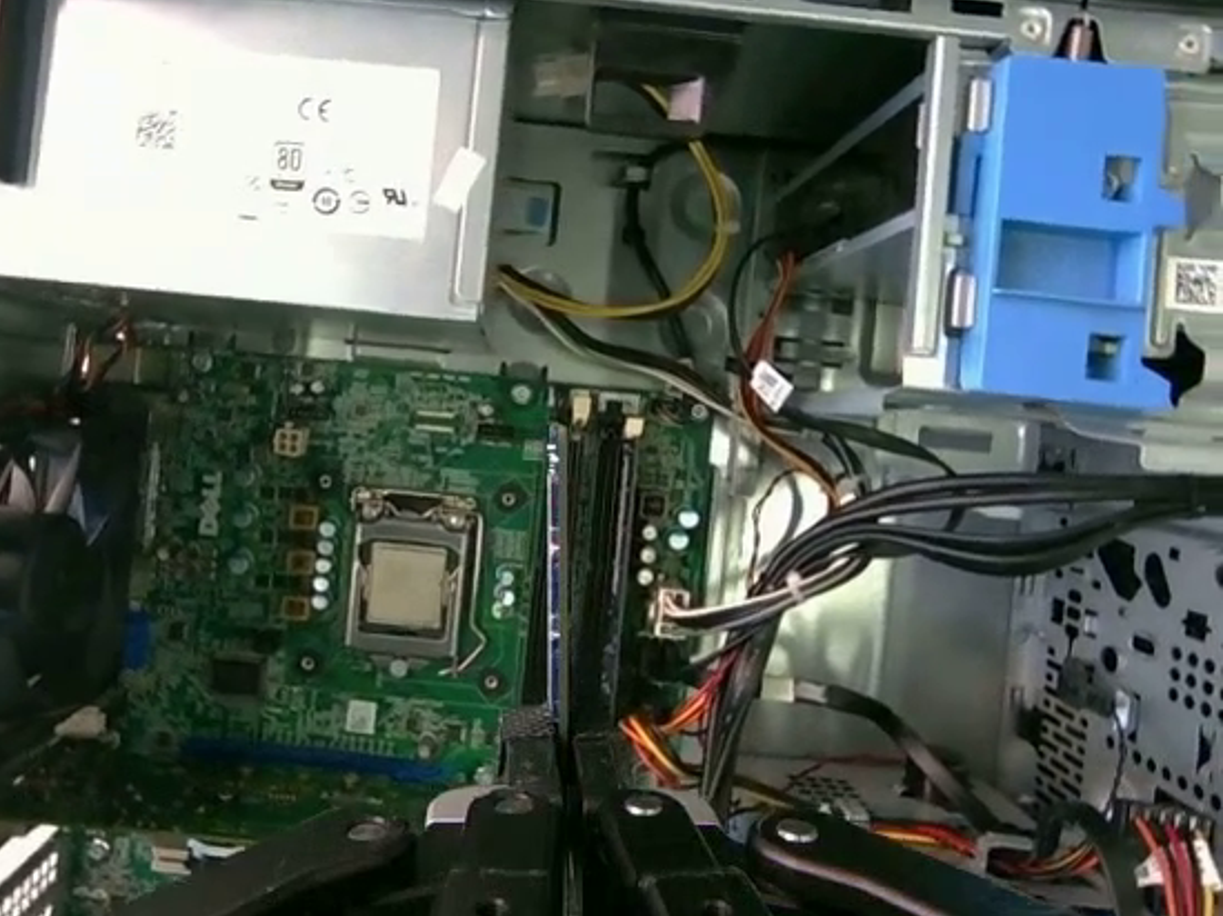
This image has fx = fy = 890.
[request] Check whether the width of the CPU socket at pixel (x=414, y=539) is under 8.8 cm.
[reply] yes
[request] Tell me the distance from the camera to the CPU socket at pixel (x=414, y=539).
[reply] 35.5 cm.
